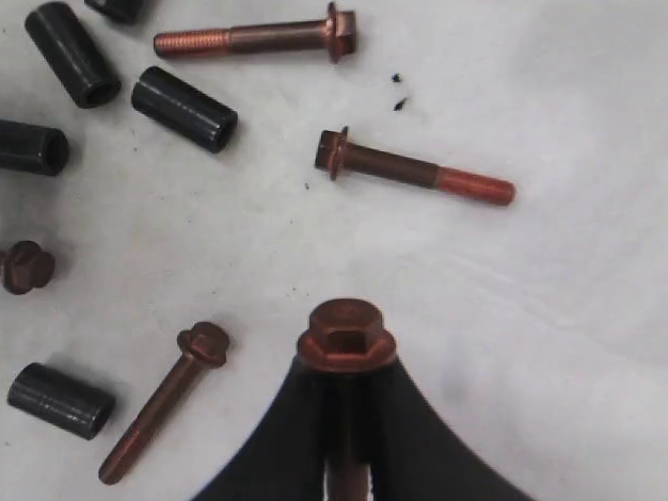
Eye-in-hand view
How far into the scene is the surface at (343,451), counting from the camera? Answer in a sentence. The z-distance from the camera to the surface at (343,451) is 4.1 inches.
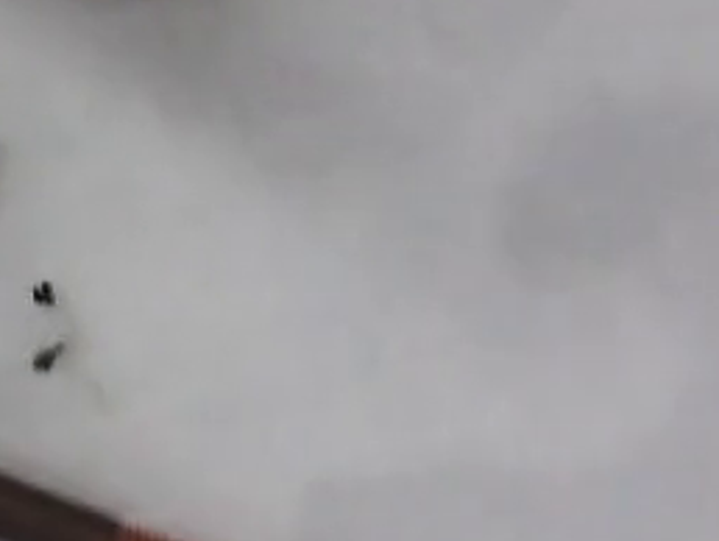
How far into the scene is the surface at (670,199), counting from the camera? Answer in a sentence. The z-distance from the camera to the surface at (670,199) is 8.4 inches.
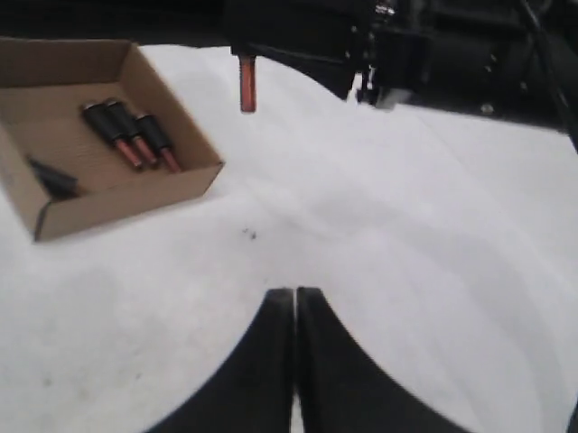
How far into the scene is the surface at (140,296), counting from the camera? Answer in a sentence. The z-distance from the camera to the surface at (140,296) is 12.5 inches.
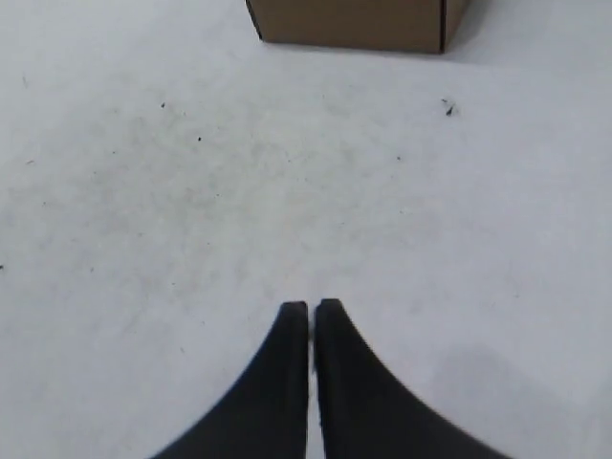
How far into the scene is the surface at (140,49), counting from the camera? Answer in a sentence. The z-distance from the camera to the surface at (140,49) is 15.5 inches.
